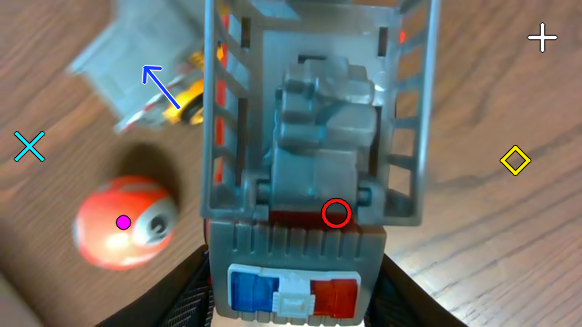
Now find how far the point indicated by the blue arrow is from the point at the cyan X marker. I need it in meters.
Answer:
approx. 0.162 m
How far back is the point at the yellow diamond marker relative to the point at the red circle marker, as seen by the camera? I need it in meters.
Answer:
approx. 0.121 m
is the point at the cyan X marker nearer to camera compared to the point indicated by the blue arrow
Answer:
no
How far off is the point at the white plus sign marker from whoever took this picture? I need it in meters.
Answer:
approx. 0.189 m
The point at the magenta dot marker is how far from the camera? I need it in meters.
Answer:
approx. 0.172 m
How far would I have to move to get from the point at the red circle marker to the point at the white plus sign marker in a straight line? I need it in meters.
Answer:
approx. 0.213 m
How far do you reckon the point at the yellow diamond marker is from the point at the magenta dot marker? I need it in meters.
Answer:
approx. 0.252 m
